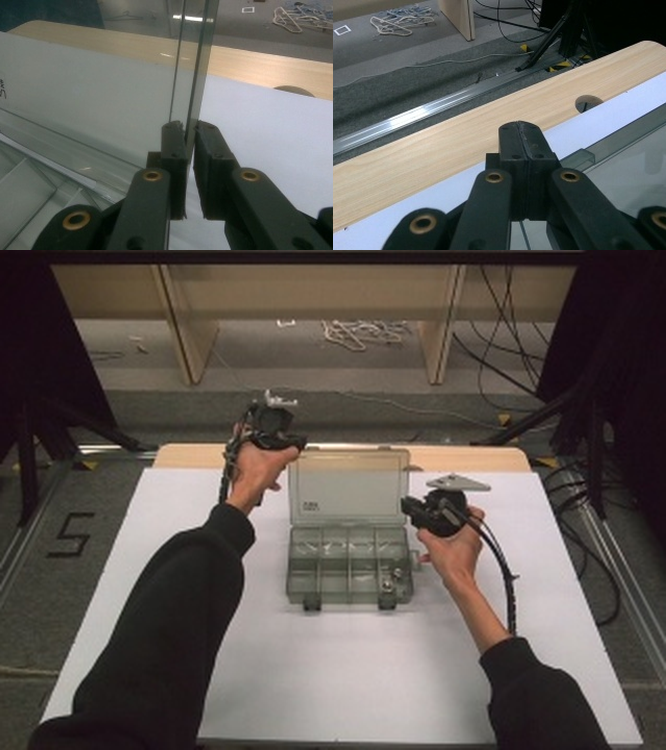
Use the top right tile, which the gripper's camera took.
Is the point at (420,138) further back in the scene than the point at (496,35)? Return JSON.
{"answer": false}
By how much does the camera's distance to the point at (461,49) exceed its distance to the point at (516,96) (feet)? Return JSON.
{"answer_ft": 3.8}
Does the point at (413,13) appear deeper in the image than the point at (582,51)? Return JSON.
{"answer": true}
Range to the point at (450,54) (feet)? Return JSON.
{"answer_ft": 4.9}
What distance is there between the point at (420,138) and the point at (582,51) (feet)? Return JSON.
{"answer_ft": 4.5}
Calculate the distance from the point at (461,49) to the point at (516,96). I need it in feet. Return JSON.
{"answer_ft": 4.2}
